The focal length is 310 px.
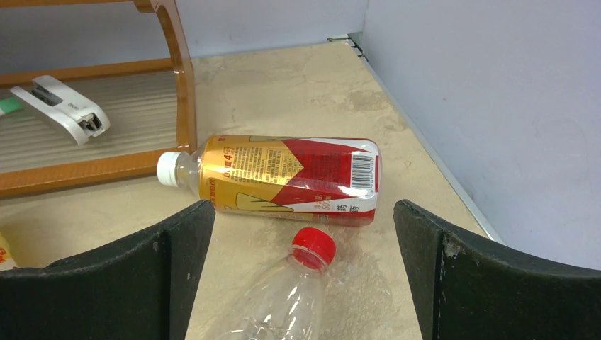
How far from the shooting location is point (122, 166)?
276 millimetres

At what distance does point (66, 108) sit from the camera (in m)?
0.288

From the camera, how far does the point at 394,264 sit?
0.252 m

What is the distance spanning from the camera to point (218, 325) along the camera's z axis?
0.714 ft

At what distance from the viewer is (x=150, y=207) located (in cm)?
27.6

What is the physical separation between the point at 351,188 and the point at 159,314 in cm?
15.4

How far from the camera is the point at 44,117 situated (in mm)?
289

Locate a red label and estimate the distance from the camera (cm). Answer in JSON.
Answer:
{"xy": [322, 166], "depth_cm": 22.8}

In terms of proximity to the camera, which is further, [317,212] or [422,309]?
[317,212]

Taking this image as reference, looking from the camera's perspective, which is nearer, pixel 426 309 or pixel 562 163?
pixel 426 309

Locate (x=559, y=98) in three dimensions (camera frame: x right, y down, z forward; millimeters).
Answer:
(198, -59, 235)

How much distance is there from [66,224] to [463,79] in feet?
1.343

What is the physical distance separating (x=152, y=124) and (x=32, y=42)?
0.220m

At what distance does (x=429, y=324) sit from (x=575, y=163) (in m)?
0.217

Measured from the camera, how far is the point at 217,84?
0.400 m

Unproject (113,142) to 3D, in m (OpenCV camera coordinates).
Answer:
(-0.204, -0.034, 0.321)

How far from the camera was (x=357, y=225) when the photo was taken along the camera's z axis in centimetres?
26.1

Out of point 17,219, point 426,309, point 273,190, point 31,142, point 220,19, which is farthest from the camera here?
point 220,19

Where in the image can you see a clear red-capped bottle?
[283,297]
